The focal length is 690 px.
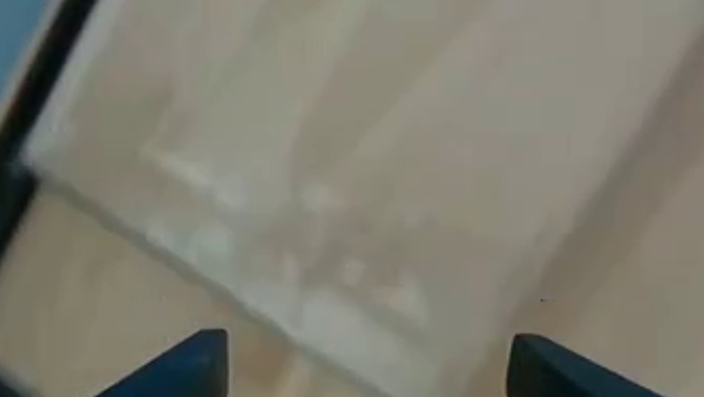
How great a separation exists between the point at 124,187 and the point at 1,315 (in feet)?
0.396

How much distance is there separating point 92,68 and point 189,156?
0.173 feet

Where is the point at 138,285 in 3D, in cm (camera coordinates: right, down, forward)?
(-10.1, 4.1, 31.8)

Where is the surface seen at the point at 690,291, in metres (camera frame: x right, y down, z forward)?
(0.137, 0.038, 0.285)

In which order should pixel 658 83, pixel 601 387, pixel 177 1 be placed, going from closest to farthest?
pixel 601 387
pixel 658 83
pixel 177 1

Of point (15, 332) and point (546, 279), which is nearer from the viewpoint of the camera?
point (546, 279)

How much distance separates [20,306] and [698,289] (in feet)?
1.010

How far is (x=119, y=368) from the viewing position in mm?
321

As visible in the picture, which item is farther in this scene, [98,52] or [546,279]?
[546,279]

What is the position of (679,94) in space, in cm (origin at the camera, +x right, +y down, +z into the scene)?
(13.0, -4.1, 28.4)

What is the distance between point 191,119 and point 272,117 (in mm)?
32

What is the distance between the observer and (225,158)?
262 mm

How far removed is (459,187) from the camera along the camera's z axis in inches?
9.87

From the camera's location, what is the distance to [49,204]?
32.1cm

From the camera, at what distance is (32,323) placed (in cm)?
32.6

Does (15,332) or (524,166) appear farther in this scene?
(15,332)

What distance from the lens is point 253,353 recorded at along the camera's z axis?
31.1cm

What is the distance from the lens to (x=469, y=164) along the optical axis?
25.0 centimetres

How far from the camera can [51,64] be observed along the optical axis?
28.3 centimetres

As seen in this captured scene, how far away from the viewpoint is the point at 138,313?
0.318 meters

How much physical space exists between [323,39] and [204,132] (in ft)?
0.187

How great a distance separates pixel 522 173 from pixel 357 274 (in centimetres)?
7.0

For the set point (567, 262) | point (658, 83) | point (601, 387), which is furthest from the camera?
point (567, 262)
